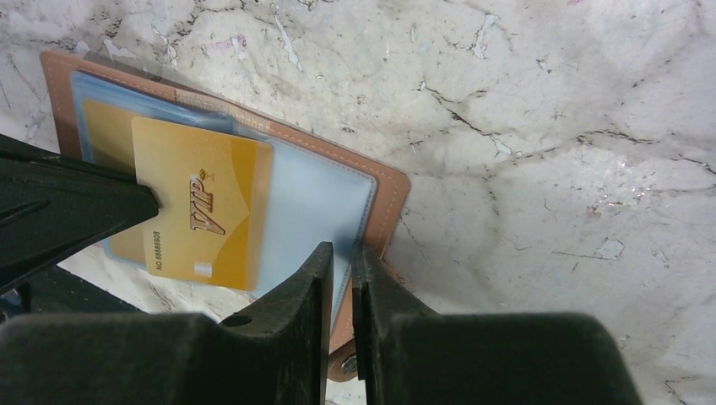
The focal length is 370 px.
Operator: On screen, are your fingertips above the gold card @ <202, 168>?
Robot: No.
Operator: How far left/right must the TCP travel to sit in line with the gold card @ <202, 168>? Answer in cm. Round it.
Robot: Roughly 6 cm left.
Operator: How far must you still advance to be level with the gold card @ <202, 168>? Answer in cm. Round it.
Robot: 3 cm in the pointing direction.
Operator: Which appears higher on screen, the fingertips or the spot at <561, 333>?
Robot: The fingertips are higher in the photo.
